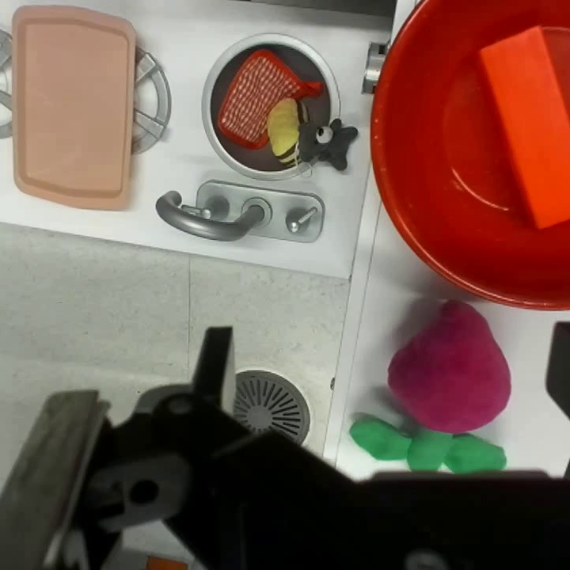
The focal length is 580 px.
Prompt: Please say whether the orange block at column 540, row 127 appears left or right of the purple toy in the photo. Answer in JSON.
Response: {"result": "right"}

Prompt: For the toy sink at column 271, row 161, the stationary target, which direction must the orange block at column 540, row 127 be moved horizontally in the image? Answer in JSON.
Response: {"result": "left"}

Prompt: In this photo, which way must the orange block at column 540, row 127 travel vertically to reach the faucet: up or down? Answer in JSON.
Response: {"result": "down"}

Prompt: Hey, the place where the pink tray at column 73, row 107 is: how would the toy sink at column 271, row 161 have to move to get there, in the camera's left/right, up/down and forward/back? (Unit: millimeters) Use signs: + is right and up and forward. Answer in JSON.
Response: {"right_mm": -234, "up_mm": 62, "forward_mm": -13}

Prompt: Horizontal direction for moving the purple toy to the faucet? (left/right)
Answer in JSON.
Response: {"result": "left"}

